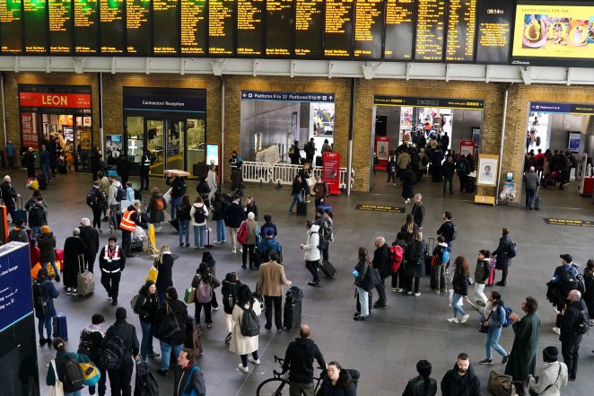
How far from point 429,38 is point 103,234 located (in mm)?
10769

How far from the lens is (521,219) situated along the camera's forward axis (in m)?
21.3

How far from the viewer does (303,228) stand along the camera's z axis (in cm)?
1931

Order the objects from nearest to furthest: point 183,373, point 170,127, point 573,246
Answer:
point 183,373
point 573,246
point 170,127

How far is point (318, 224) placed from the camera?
48.8ft

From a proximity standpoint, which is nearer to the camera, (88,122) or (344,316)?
(344,316)

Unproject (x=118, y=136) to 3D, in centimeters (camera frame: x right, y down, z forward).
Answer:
(-673, -234, 2623)

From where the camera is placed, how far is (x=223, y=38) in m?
21.6

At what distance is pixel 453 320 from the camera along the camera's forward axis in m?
12.9

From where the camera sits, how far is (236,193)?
17318mm

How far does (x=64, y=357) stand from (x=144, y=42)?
621 inches

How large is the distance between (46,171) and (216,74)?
697 centimetres

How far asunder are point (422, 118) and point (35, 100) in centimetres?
1832

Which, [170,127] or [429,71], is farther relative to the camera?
[170,127]

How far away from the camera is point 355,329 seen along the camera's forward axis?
1243cm

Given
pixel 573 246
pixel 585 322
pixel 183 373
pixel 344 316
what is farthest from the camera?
pixel 573 246

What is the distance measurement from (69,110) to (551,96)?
1722 centimetres

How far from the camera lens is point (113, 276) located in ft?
41.8

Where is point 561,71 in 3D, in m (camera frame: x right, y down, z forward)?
(7.84, -3.76, 21.62)

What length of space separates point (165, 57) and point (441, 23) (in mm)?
8459

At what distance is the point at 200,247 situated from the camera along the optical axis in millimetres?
17030

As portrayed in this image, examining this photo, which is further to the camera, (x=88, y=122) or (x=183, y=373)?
(x=88, y=122)

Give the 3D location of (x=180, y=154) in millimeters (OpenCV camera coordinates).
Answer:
(-4354, -1647, 26142)
